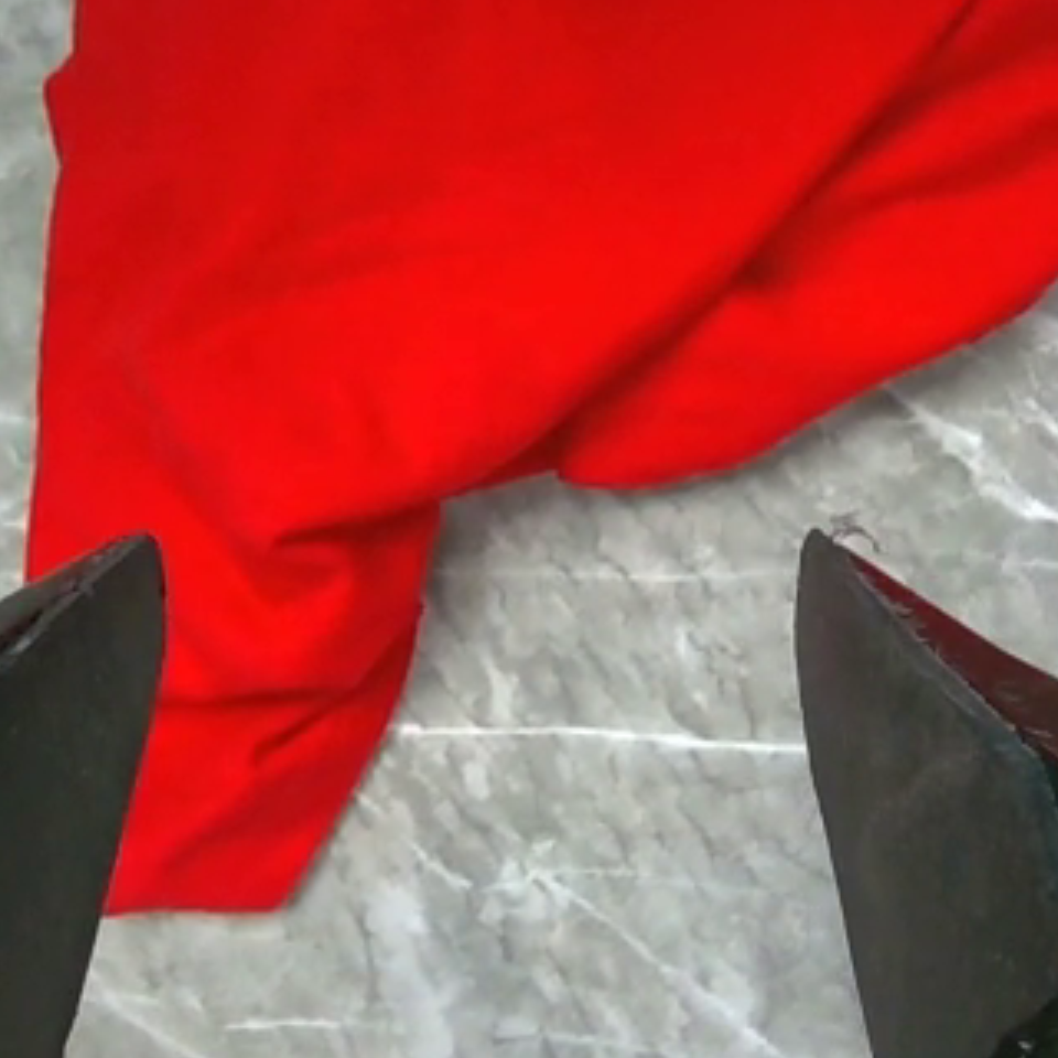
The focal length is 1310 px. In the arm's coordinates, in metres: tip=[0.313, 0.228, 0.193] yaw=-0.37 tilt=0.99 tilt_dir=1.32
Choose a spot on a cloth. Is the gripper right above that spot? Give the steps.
Cloth: pixel (619, 44)
Spot straight below the gripper: (636, 560)
Offset right in the picture ≈ 0.003 m
Offset up in the picture ≈ 0.114 m
Picture right, in the arm's axes = (cos(yaw), sin(yaw)) = (cos(-0.37), sin(-0.37)) = (0.932, -0.362)
Picture up, in the arm's axes = (-sin(yaw), cos(yaw)) = (0.362, 0.932)
Move = offset right · picture right + offset up · picture up = 0.003 · (0.932, -0.362) + 0.114 · (0.362, 0.932) = (0.044, 0.105) m
New position = tip + move = (0.313, 0.228) + (0.044, 0.105) = (0.357, 0.333) m
Length of the move = √(0.044² + 0.105²) = 0.114 m
Lined up (within 0.02 m)? 0.114 ≥ 0.02, so no
